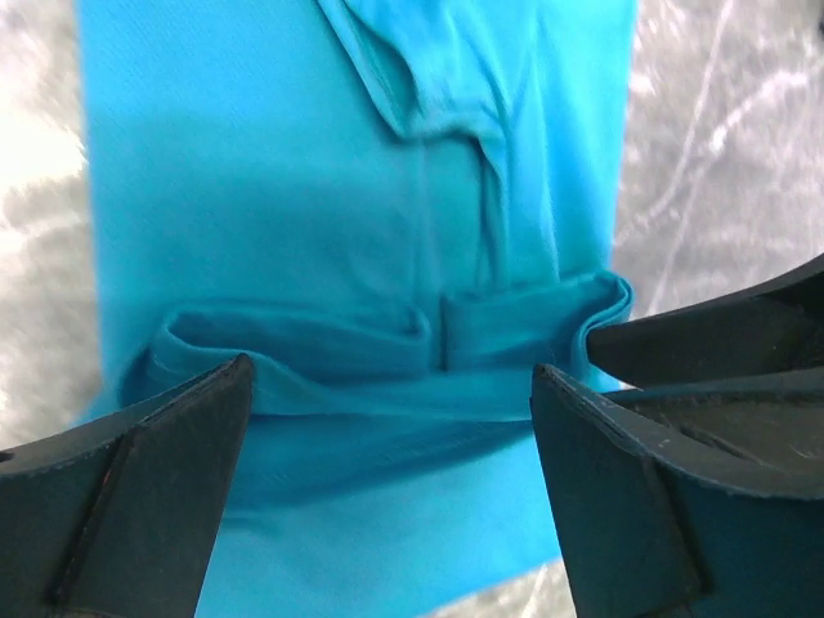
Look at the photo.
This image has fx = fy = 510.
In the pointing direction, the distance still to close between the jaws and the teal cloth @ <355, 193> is 6.3 cm.
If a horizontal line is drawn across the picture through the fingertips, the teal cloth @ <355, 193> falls above it.
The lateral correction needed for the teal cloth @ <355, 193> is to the left.
